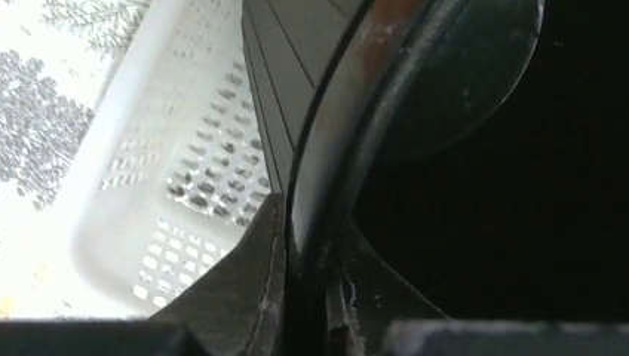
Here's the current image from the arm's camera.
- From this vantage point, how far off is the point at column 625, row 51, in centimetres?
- Roughly 22.2cm.
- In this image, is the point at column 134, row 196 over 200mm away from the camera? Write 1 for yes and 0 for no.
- 1
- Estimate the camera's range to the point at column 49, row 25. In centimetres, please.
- That's 36.7cm.
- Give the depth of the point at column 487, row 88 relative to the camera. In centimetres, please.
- 25.3cm or so.
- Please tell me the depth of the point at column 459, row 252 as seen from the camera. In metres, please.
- About 0.222m.
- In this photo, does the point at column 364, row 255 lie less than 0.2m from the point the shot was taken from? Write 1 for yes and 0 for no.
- 1
